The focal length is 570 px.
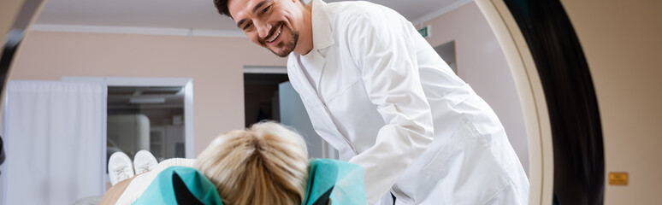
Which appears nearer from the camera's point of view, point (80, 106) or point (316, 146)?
point (80, 106)

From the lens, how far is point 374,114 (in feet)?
4.30

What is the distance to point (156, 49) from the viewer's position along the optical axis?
573 centimetres

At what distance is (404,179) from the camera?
52.4 inches

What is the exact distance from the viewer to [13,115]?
4348mm

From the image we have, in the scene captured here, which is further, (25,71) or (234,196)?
(25,71)

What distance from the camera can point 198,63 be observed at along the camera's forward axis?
232 inches

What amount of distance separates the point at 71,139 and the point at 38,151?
248 mm

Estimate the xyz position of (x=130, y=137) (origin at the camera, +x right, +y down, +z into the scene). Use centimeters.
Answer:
(-191, 34, 547)

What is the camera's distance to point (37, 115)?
4.43 metres

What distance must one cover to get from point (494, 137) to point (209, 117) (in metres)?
4.84

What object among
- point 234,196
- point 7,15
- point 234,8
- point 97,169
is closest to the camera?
point 7,15

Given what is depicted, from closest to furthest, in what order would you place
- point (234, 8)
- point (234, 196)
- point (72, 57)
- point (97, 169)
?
point (234, 196) < point (234, 8) < point (97, 169) < point (72, 57)

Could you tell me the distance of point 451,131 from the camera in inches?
51.3

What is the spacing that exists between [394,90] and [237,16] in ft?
1.56

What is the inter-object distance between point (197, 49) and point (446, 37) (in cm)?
252

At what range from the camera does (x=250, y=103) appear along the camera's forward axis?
725cm

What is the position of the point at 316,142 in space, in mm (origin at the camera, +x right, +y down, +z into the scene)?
(-156, 440, 6348)

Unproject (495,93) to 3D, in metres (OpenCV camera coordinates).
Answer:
(1.42, -0.08, 4.95)

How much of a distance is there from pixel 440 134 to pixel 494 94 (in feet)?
12.6

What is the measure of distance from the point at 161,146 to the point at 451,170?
16.1 feet

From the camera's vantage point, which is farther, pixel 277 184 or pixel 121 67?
pixel 121 67

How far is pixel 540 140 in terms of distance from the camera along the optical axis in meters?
0.57
